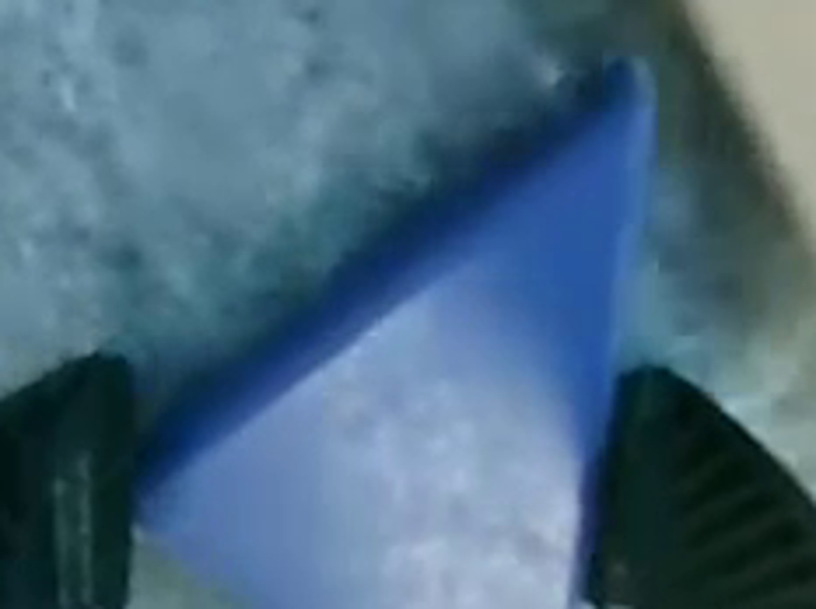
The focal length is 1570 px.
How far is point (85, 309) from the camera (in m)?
0.113
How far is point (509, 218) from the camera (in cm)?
10.4
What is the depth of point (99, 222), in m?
0.110
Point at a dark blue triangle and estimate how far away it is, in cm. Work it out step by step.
Position in the image: (376, 481)
Opposite edges: (193, 399), (592, 458)
Apparent size = sqrt((592 - 193)^2 + (458 - 399)^2) = 403 px
Real size: about 2.8 cm
Distance from the camera = focal length * real size / apparent size = 1570 * 2.8 / 403 = 10.9 cm
